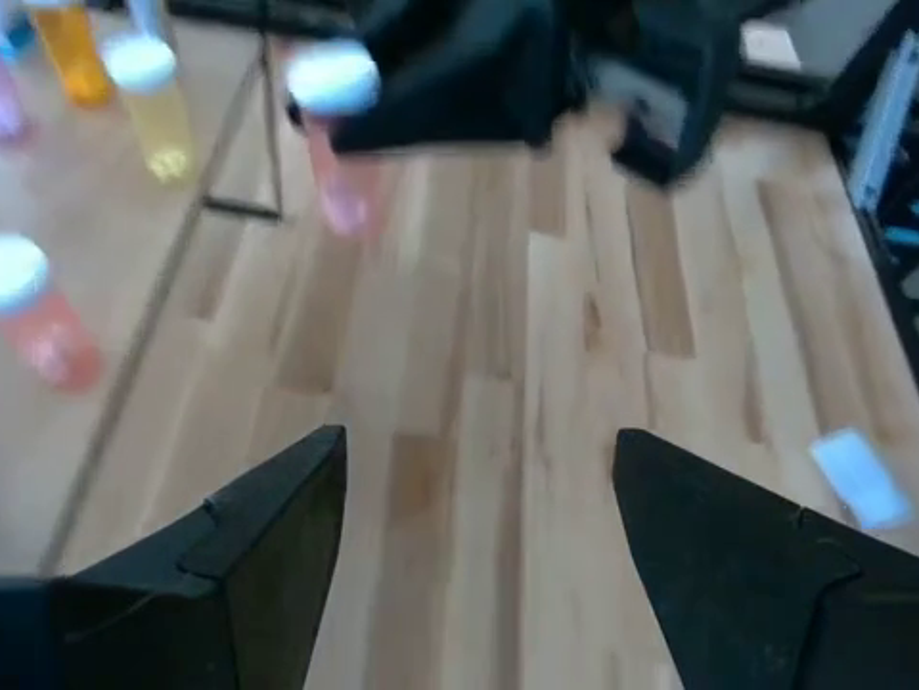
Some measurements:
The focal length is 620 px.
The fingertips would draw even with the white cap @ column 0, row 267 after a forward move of 0.09 m.
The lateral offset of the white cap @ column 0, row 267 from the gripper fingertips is 0.15 m to the left.
